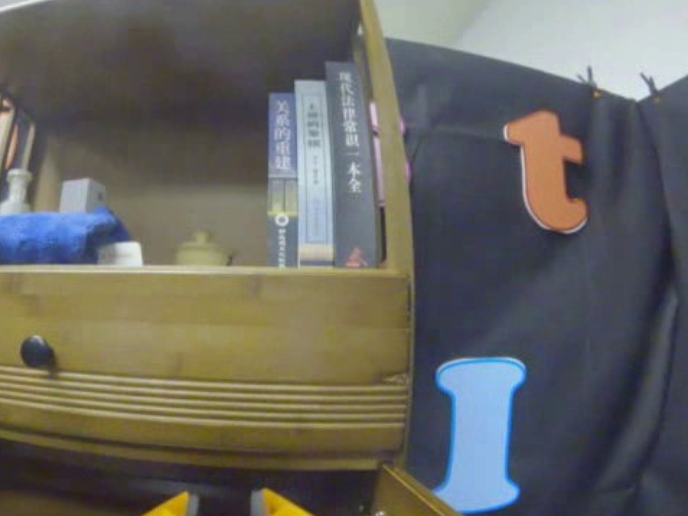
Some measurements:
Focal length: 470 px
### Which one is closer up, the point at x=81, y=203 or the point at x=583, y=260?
The point at x=81, y=203.

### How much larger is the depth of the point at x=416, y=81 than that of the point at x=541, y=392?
13.8 cm.

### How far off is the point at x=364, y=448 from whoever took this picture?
29.1 cm.

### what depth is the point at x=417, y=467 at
66.4 cm.

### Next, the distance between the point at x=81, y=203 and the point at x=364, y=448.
48.8 cm.

